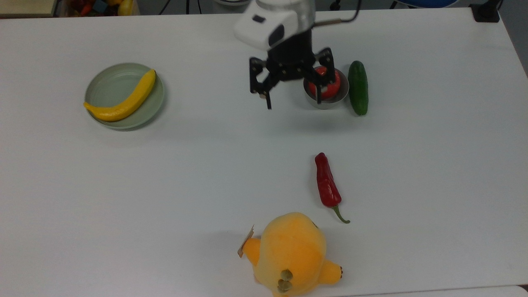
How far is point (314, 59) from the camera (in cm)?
61.5
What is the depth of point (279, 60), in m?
0.59
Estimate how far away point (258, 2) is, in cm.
52.8
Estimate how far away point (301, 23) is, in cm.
53.3
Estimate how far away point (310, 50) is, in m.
0.59
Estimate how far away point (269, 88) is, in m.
0.65
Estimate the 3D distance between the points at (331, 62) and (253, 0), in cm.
16.6
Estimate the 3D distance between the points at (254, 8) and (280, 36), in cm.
5.7
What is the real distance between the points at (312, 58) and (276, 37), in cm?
10.9
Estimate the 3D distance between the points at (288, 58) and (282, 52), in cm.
1.5
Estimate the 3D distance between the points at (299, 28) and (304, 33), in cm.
2.5
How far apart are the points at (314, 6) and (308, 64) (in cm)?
10.5
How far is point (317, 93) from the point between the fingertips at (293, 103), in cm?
4.8
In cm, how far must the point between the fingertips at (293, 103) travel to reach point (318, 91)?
5.6
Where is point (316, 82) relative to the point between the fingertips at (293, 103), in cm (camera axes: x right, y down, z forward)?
3.6, -3.1, -4.9
